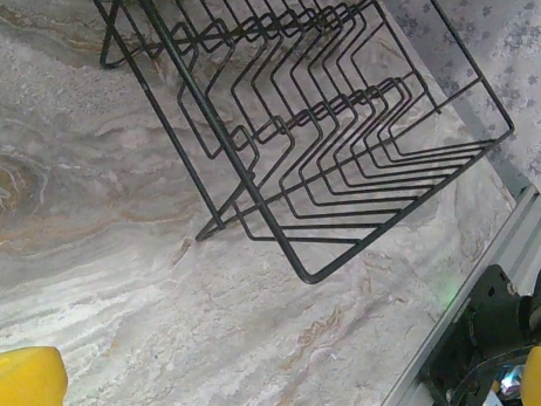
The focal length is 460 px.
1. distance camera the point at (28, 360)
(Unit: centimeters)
8.5 cm
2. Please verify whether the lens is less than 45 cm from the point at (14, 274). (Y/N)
Y
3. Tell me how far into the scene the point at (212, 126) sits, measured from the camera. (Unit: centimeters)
24.3 cm
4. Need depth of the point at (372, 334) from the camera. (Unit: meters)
0.401 m
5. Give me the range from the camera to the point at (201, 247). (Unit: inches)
13.5 in
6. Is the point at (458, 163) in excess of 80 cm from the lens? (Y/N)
N
